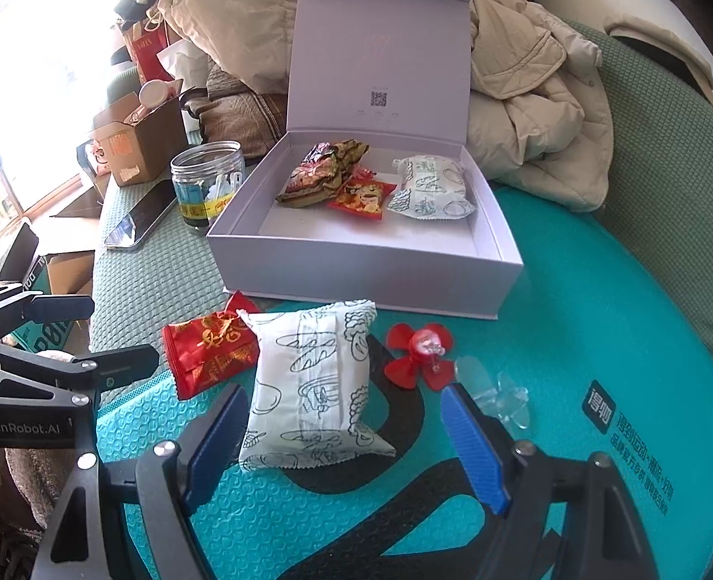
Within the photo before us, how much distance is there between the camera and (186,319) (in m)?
0.215

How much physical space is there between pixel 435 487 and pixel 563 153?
0.437 meters

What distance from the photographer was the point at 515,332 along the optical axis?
8.60 inches

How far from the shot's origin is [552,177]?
13.27 inches

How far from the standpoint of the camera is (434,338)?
18.0 centimetres

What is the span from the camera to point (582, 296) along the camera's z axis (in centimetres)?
25.0

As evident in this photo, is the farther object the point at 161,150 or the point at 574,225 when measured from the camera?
the point at 161,150

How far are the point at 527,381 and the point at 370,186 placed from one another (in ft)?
0.767

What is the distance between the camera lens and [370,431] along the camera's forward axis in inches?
5.79

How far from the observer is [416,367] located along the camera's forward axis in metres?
0.195

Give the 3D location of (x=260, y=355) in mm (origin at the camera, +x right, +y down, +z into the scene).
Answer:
(-48, 33, 143)

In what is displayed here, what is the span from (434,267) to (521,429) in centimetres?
12.8

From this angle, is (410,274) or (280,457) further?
(410,274)

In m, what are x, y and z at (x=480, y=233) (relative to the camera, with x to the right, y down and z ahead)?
(0.117, -0.054, 0.262)

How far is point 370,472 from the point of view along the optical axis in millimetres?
152

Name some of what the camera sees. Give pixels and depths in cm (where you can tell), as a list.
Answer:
- clear propeller toy [497,397]
- red propeller toy [420,353]: 17.7 cm
- red packet [211,349]: 16.8 cm
- open white box [361,280]: 20.6 cm
- white printed packet [313,392]: 13.9 cm

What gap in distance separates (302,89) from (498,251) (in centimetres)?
29.5

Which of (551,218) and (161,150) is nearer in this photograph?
(551,218)
